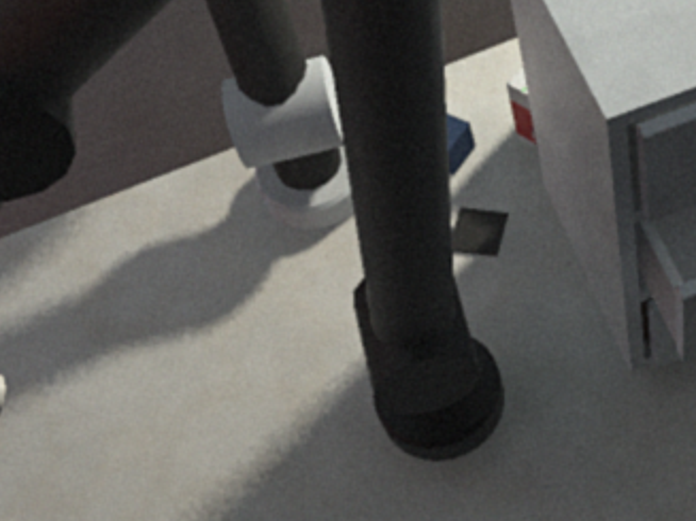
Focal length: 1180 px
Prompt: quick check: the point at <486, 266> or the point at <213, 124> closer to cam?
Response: The point at <486, 266>.

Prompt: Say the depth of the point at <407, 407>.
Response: About 89.5 cm.

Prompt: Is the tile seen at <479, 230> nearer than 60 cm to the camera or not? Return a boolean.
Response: False

